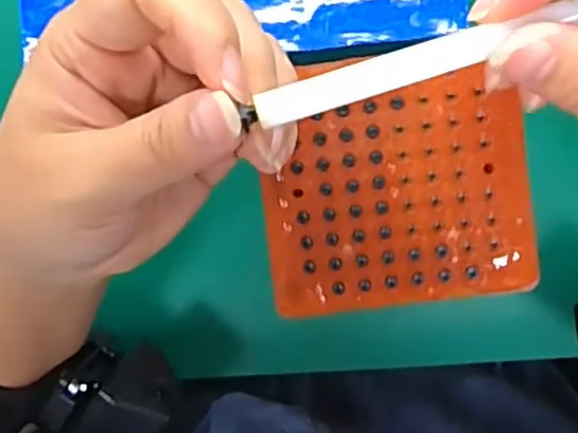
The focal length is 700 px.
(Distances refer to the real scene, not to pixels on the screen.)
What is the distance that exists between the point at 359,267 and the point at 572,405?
230 millimetres

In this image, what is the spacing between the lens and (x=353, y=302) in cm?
23.8

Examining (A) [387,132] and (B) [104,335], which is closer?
(A) [387,132]

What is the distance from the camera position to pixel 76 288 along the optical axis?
23.8 centimetres

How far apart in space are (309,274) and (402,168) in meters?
0.048

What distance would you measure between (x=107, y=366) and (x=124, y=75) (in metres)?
0.135

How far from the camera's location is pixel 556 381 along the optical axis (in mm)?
410

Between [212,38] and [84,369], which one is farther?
[84,369]

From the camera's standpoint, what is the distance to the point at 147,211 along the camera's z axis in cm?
22.7

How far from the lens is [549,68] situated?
167mm

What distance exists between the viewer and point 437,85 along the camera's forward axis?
0.235m

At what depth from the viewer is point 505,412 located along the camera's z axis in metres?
0.346

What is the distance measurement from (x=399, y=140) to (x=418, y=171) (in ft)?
0.040

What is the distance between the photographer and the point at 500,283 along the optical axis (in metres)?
0.234

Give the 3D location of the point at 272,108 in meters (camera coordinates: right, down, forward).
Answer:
(-0.004, -0.025, 0.166)

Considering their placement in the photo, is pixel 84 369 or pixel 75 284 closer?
pixel 75 284

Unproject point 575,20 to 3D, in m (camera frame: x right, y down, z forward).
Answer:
(0.070, -0.048, 0.174)

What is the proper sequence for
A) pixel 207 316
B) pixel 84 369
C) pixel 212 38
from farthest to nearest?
pixel 207 316, pixel 84 369, pixel 212 38

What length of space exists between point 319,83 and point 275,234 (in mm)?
81

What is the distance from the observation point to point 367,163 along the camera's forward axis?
238 millimetres

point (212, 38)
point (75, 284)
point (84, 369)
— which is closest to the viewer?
point (212, 38)

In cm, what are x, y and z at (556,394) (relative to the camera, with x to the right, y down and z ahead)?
(15.4, 10.2, 39.7)

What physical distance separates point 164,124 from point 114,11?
0.100 feet
